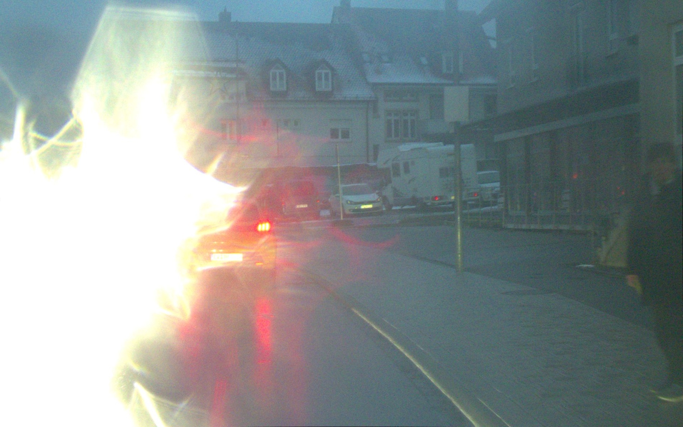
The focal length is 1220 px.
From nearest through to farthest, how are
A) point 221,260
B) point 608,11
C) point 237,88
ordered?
point 221,260 < point 608,11 < point 237,88

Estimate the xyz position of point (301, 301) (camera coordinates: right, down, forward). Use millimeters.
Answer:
(-599, 1465, 19470)

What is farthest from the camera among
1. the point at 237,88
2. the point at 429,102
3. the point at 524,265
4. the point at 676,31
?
the point at 429,102

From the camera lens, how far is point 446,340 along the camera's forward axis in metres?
12.0

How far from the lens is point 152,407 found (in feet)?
28.4

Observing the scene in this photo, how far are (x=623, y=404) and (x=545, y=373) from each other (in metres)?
1.62

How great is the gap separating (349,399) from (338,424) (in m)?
0.91

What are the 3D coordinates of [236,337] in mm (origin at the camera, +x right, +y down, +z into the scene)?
(-1614, 2004, 19201)

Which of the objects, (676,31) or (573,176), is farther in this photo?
(573,176)

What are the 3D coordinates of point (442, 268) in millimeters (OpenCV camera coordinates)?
(1843, 1038, 21681)

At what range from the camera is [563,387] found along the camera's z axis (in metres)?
9.19

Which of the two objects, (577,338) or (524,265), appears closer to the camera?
(577,338)

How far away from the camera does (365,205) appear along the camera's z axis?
51996mm

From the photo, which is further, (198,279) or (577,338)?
(198,279)

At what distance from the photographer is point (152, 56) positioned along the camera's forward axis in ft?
246

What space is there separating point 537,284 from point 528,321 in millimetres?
4760

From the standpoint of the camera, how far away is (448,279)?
65.5 ft

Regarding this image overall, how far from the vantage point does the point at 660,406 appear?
8.22 m

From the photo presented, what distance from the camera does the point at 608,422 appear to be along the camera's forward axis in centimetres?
768

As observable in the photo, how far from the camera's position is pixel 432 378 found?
32.1 feet

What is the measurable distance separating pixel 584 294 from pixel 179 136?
191 feet

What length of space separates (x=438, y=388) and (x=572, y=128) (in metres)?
26.2

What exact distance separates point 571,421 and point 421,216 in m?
37.4
